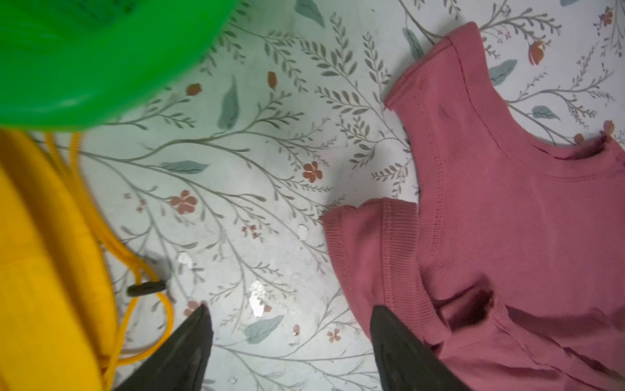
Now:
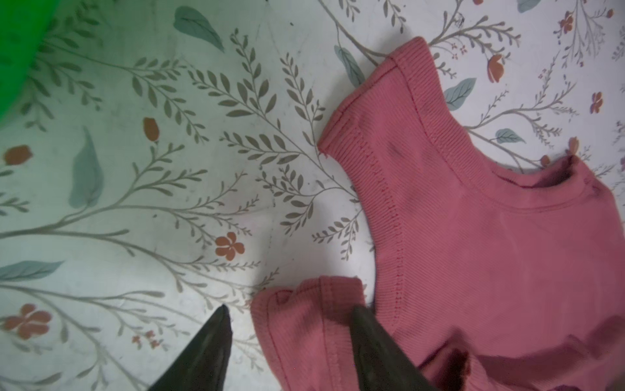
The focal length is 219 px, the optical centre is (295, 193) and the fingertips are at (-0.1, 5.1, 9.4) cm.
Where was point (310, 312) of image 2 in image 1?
[372, 219]
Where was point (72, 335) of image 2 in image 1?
[207, 217]
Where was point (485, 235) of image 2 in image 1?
[515, 194]
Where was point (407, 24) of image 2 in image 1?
[461, 13]
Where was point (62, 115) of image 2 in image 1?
[221, 65]
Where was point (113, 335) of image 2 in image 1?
[231, 223]
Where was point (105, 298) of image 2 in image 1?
[229, 195]
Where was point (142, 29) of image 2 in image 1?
[275, 10]
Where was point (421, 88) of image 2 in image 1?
[470, 64]
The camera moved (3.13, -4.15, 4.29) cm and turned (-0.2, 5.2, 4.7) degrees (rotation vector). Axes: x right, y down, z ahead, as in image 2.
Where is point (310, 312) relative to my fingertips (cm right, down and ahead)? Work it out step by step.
In image 1: (372, 219)
Lens distortion: small
Corrected for the turn = (372, 219) rotated by (0.2, -5.2, -4.7) degrees = (352, 212)
Parallax in y = 212 − 312 = -100 px
Pixels from centre = 212 − 193 = 19 px
Depth = (focal length × move down − pixels from centre × move ahead) / parallax = (219 × (-4.15) − 19 × 4.29) / (-100) = (-908.85 − 81.51) / (-100) = -990.36 / (-100) = 9.9 cm
Right of the camera ≈ 0.7 cm
Down from the camera ≈ 5.0 cm
Offset = (right, down, depth) − fingertips = (0.7, 5.0, 9.9) − (-0.1, 5.1, 9.4) = (0.8, -0.1, 0.5) cm
Would the fingertips close on that exact spot? yes
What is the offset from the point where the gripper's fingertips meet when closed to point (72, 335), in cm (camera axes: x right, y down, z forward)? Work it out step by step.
In image 1: (207, 217)
Lens distortion: small
Corrected for the turn = (207, 217) rotated by (0.2, -5.2, -4.7) degrees = (185, 225)
Parallax in x = 185 − 72 = 113 px
Pixels from centre = 185 − 295 = -110 px
Depth = (focal length × move right − pixels from centre × move ahead) / parallax = (219 × 3.13 − (-110) × 4.29) / 113 = (685.47 − (-471.9)) / 113 = 1157.37 / 113 = 10.2 cm
Right of the camera ≈ -10.4 cm
Down from the camera ≈ 6.2 cm
Offset = (right, down, depth) − fingertips = (-10.4, 6.2, 10.2) − (-0.1, 5.1, 9.4) = (-10.3, 1.1, 0.8) cm
Would the fingertips close on that exact spot? no
